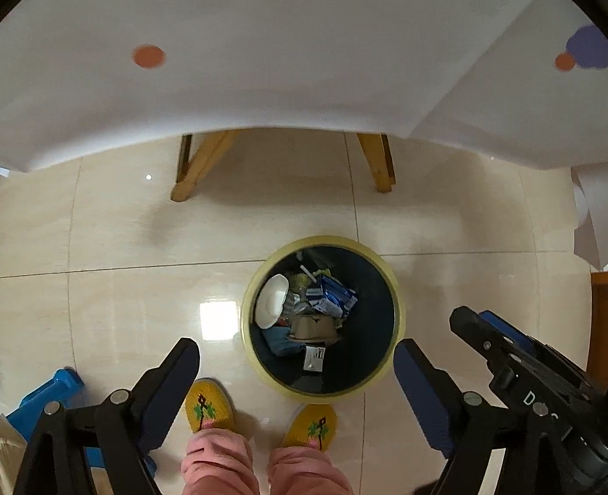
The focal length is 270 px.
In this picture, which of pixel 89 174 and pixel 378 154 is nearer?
pixel 378 154

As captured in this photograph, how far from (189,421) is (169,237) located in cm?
43.3

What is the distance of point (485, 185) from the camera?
74.3 centimetres

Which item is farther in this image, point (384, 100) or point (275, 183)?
point (275, 183)

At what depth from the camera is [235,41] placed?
0.231ft

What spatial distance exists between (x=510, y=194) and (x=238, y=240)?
94.4 cm

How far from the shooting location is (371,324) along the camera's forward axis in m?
0.451

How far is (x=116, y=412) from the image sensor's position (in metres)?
0.054

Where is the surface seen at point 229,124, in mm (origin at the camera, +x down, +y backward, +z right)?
(-62, -121, -36)

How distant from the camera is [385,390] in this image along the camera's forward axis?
59.0 cm

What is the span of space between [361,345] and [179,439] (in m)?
0.512

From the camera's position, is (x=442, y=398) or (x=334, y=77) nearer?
(x=442, y=398)

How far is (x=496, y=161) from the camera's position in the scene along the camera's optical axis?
2.553 ft

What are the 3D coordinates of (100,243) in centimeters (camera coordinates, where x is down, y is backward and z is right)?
(-2.2, -53.9, -51.3)

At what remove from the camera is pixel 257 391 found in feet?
1.798

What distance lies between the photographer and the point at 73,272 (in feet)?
1.682

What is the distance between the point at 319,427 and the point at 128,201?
71.4 centimetres

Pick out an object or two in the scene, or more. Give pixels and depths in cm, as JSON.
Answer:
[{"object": "white paper cup", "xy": [273, 300], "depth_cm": 42.2}, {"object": "blue wrapper", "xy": [333, 297], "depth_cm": 50.8}, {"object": "white cloth", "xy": [273, 61], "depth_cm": 8.2}]
